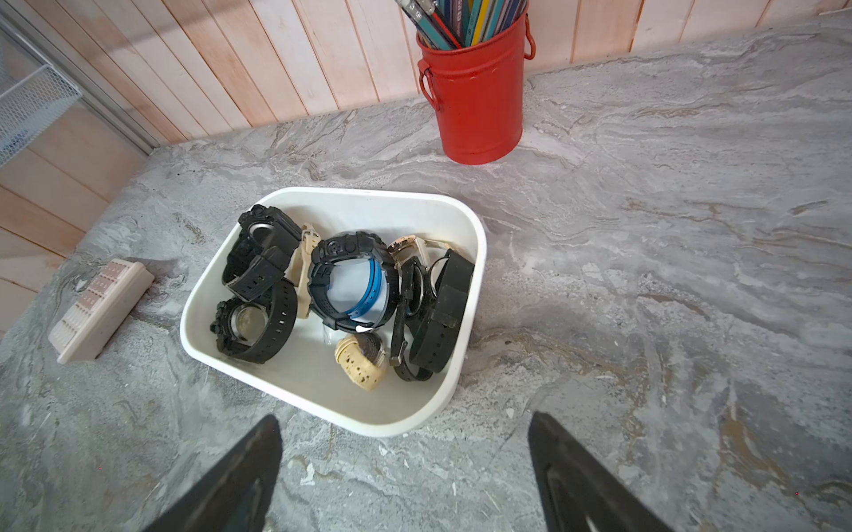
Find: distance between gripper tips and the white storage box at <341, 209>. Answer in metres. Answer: 0.236 metres.
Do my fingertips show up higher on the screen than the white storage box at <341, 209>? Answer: No.
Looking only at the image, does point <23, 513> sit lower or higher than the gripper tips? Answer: Lower.
